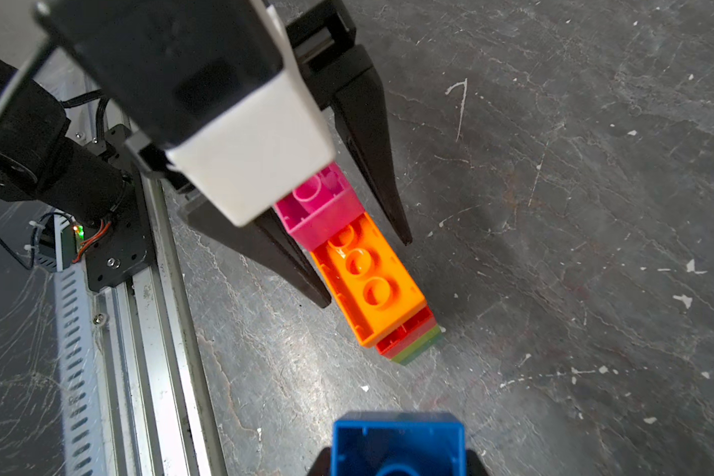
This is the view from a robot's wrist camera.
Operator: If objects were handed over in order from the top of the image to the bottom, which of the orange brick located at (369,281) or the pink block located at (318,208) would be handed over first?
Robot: the pink block
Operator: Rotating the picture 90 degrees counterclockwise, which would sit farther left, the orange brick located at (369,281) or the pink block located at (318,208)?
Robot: the pink block
